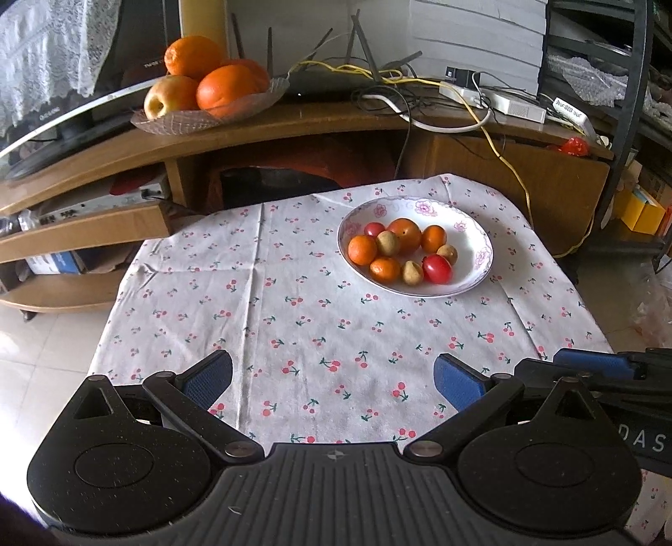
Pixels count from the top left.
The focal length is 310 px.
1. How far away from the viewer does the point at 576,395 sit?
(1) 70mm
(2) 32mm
1
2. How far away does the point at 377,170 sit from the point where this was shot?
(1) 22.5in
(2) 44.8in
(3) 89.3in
1
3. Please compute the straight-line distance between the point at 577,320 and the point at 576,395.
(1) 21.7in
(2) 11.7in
2
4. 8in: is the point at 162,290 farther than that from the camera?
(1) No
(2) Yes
2
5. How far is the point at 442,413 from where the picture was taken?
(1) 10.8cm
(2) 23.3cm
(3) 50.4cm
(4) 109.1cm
2
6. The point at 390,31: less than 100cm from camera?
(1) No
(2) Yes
2
